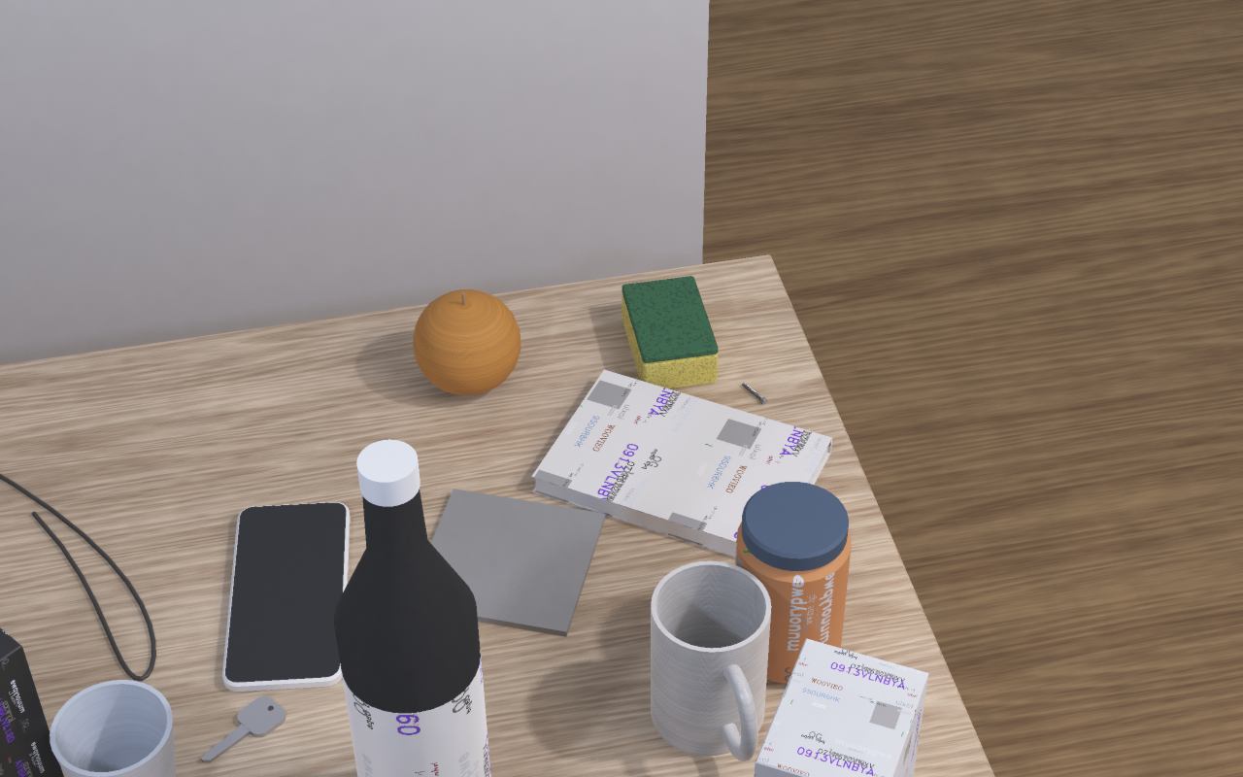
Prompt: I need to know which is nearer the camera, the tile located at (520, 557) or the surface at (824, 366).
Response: tile located at (520, 557)

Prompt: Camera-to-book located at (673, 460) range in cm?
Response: 141

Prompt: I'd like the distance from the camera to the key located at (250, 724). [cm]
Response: 126

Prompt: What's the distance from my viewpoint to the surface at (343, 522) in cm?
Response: 138

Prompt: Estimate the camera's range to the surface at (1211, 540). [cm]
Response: 222

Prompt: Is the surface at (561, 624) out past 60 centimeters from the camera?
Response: yes

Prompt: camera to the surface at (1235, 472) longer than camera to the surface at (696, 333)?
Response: yes

